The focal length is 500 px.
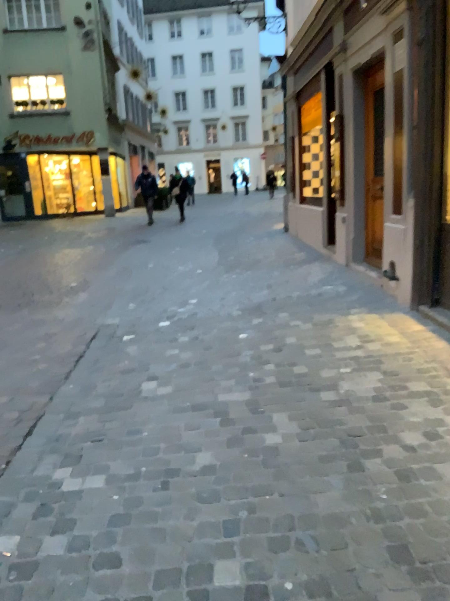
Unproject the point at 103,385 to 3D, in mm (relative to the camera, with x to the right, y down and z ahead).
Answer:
(-789, 594, 3275)

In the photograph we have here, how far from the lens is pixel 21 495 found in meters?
2.18

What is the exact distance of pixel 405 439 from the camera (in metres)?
2.34

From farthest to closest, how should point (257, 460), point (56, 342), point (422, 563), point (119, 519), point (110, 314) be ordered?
point (110, 314) > point (56, 342) > point (257, 460) > point (119, 519) > point (422, 563)

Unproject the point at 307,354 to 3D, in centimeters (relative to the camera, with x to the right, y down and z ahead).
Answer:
(58, 42, 349)

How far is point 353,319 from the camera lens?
4.16m

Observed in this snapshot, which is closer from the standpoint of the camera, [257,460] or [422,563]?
[422,563]

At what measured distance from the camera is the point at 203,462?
230cm

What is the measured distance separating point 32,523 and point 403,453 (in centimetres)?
158

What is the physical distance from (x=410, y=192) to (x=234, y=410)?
2.63 metres

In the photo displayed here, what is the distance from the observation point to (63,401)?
3.08 meters

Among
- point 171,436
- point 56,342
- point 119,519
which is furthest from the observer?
point 56,342

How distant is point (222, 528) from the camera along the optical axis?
1.87 meters

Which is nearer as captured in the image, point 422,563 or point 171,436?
point 422,563

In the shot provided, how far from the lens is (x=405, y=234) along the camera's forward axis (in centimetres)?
436

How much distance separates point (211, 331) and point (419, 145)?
7.54 feet

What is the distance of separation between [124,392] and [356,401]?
1408 mm

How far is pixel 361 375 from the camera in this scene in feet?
10.1

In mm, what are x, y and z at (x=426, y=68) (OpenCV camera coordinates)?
(1583, -1762, 3920)

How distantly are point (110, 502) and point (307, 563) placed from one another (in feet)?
2.80

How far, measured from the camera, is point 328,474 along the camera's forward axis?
213 centimetres

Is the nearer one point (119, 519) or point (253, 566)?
point (253, 566)

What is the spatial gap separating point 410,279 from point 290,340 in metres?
1.35
